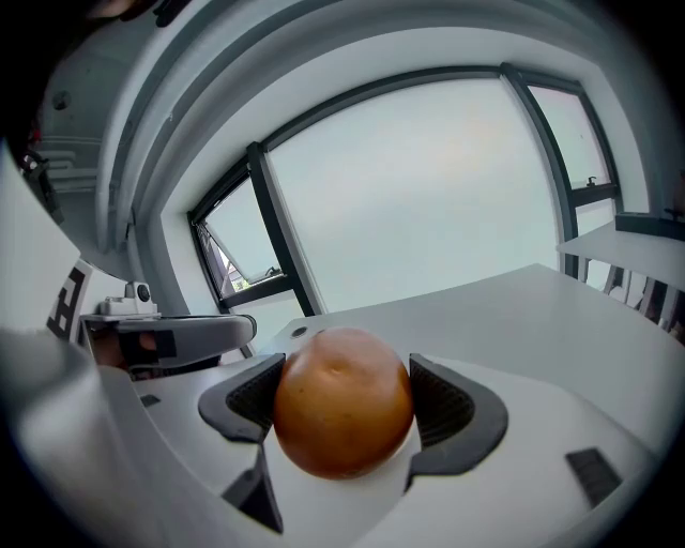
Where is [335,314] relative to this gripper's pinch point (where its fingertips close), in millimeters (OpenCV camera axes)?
(-24, 86, 441)

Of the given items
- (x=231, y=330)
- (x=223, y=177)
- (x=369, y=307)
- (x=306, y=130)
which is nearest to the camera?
(x=231, y=330)

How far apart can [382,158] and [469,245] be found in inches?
23.51

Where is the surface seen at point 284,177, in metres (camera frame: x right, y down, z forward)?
(-0.350, -0.562, 0.827)

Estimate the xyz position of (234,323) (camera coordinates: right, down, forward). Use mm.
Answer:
(-82, 38, 106)

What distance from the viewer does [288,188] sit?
2.754 feet

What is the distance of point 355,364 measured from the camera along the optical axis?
73 mm

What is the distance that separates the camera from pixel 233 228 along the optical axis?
3.669ft

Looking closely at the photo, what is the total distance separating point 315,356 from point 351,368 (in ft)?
0.065

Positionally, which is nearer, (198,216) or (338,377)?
(338,377)

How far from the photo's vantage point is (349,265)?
0.871 meters

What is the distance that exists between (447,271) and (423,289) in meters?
0.156

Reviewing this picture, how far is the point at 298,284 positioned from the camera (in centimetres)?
89.5

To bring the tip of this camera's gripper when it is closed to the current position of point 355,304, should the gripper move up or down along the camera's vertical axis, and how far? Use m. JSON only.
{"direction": "down", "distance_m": 0.124}

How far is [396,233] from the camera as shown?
29.89 inches

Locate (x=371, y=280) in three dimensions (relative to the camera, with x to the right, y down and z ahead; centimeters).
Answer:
(14.7, 3.8, 85.9)

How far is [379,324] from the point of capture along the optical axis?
0.392 meters

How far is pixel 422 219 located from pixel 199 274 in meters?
1.636

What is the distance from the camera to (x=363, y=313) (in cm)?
48.5

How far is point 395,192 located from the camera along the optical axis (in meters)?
0.706

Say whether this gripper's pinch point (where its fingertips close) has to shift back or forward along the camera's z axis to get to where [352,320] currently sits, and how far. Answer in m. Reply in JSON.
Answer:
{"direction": "forward", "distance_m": 0.355}

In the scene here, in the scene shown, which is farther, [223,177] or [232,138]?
[223,177]

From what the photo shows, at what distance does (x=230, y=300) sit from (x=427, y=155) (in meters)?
1.618

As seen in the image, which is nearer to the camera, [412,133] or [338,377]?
[338,377]

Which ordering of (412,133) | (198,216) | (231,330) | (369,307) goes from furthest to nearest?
(198,216), (412,133), (369,307), (231,330)

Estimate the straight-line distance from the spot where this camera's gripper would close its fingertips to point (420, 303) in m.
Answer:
0.380

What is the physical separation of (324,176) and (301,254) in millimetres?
447
